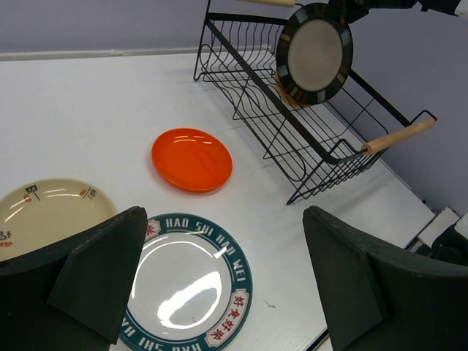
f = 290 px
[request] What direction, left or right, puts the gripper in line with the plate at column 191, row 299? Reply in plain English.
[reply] left
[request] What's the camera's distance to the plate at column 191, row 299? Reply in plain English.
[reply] I'd estimate 38.4 cm.
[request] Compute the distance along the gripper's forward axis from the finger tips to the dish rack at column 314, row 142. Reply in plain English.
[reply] About 24.9 cm along the axis.
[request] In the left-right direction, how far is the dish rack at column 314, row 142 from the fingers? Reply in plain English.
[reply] 13.1 cm right, more or less.
